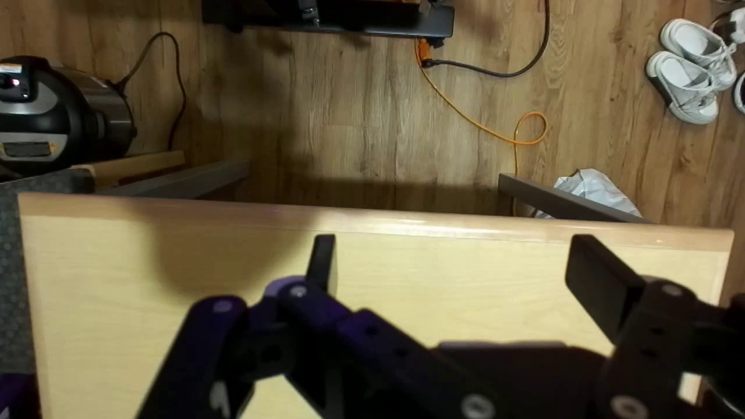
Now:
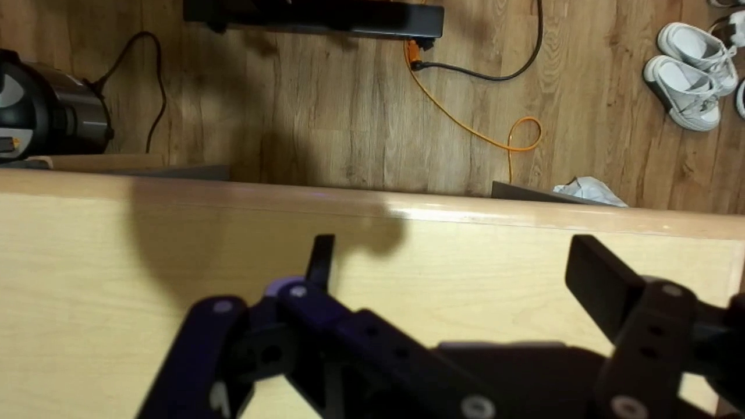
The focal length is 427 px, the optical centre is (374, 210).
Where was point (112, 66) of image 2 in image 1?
[133, 66]
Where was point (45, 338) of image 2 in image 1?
[120, 340]
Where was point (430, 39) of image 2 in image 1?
[441, 38]
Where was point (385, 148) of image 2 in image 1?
[396, 143]
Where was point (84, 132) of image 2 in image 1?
[112, 134]
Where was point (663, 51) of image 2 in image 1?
[666, 47]
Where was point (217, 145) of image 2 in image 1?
[236, 141]
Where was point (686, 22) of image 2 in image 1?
[688, 18]
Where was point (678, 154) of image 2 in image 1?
[677, 146]
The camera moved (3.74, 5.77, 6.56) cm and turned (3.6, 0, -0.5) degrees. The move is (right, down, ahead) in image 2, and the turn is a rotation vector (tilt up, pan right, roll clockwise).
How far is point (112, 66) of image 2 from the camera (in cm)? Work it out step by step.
Match in image 1: (133, 66)
Lens distortion: small
Corrected for the turn = (133, 66) rotated by (-3.6, 0, 0.5) degrees = (139, 93)
Disparity in x = 139 − 112 = 27 px
Pixels from centre = 139 − 374 = -235 px
Depth = (focal length × move right − pixels from centre × move ahead) / disparity = (427 × 3.74 − (-235) × 6.56) / 27 = (1596.98 − (-1541.6)) / 27 = 3138.58 / 27 = 116.2 cm
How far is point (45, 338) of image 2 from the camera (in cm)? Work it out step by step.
Match in image 1: (120, 340)
Lens distortion: small
Corrected for the turn = (120, 340) rotated by (-3.6, 0, 0.5) degrees = (113, 368)
Disparity in x = 113 − 45 = 68 px
Pixels from centre = 113 − 374 = -261 px
Depth = (focal length × move right − pixels from centre × move ahead) / disparity = (427 × 3.74 − (-261) × 6.56) / 68 = (1596.98 − (-1712.16)) / 68 = 3309.14 / 68 = 48.7 cm
